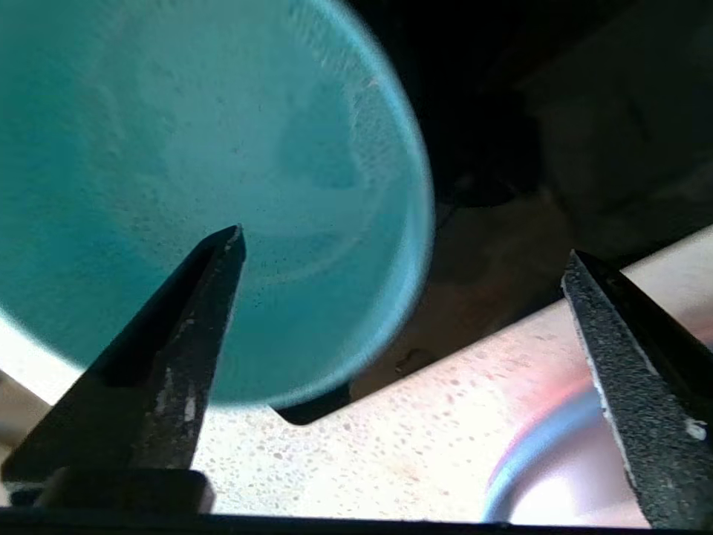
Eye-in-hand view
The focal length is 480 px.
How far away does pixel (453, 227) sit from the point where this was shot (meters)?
Roughly 0.17 m.
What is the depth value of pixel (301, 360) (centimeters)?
The camera is 14 cm from pixel (301, 360).
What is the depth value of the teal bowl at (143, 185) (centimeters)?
Its depth is about 16 cm.
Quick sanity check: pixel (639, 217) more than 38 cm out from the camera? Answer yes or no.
no
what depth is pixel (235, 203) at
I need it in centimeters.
Looks like 16 cm.
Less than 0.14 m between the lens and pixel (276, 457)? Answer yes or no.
no
